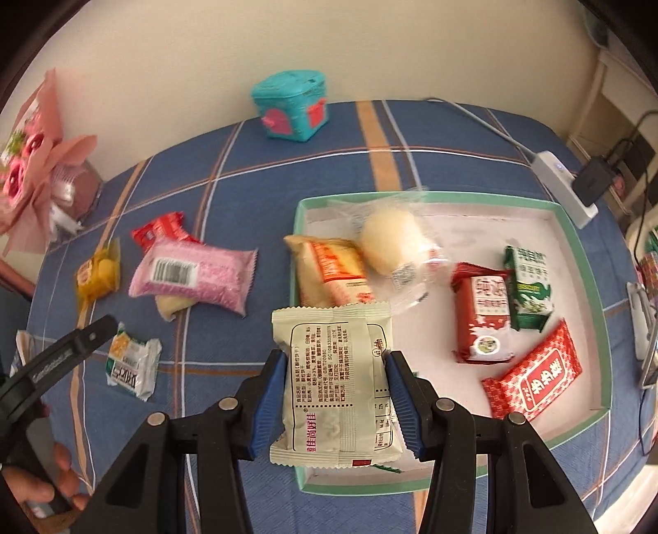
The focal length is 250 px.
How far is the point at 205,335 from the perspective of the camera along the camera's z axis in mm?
204

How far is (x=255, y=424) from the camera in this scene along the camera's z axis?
2.69 inches

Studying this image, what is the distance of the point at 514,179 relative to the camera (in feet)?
0.775

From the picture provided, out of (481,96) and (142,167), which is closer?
(481,96)

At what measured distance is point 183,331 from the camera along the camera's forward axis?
0.680ft

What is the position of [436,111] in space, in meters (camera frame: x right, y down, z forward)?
(0.162, -0.280, 0.299)

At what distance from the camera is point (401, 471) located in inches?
5.76

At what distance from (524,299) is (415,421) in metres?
0.156

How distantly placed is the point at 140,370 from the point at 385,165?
1.066ft

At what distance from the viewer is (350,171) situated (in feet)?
0.825

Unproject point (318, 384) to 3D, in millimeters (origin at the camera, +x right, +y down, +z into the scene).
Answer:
(-7, 42, 108)

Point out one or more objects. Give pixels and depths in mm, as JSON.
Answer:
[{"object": "cream packet", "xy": [335, 386], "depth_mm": 107}, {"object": "red packet", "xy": [535, 378], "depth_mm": 146}]

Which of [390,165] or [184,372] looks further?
[390,165]

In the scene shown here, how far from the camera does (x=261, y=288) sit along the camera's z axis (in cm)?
21.4

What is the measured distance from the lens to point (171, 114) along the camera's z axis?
0.291 m

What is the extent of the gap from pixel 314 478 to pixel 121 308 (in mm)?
279

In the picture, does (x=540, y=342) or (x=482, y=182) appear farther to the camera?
(x=482, y=182)

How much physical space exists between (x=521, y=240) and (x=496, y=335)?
0.412 feet
